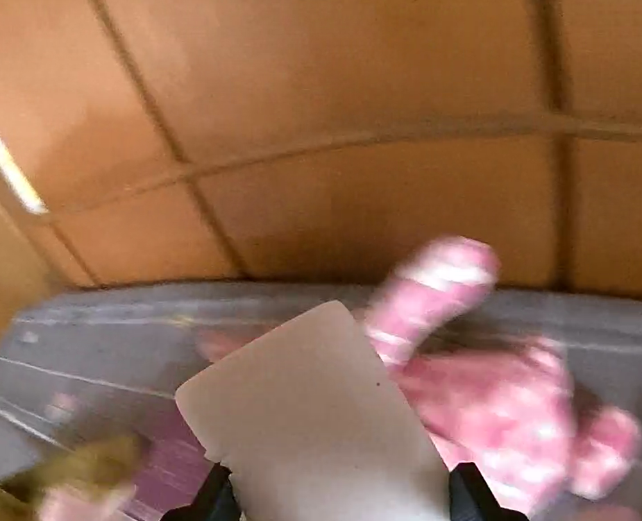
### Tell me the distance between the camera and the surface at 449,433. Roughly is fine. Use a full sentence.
Along the camera's viewing axis, the surface at 449,433 is 18 centimeters out.

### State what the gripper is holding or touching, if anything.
Unclear; no held item is plainly visible.

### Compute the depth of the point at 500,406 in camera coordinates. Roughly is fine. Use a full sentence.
From the viewpoint of this photo, the point at 500,406 is 18 centimeters away.

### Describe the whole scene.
A pale, flat gripper part with black pieces at its sides reaches over a grey surface with light lines. Blurry pink patterned, purple and olive soft-looking items lie on the surface. Orange-brown tiles with darker grout lines fill the area beyond it.

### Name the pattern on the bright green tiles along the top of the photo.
The tiles are orange-brown, not green.

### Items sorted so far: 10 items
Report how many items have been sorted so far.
10 items

